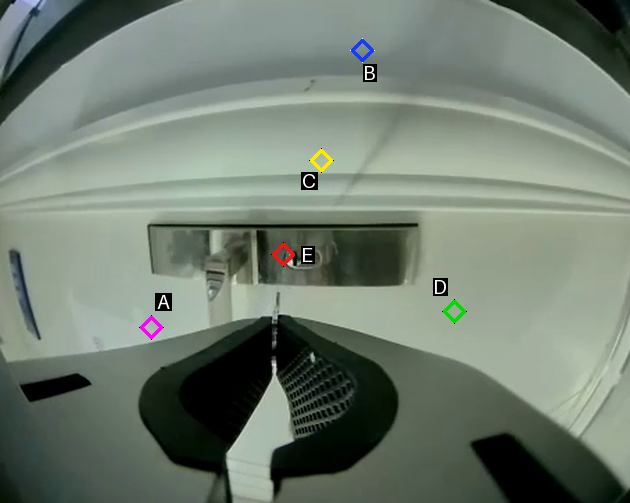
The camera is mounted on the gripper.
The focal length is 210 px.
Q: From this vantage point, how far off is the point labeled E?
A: Approximately 22.3cm
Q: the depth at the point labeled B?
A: Approximately 14.2cm
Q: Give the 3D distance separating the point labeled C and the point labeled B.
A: Approximately 11.5cm
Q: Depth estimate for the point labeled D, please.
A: Approximately 24.9cm
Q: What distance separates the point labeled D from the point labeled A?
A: Approximately 41.9cm
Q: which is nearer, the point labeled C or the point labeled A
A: The point labeled C
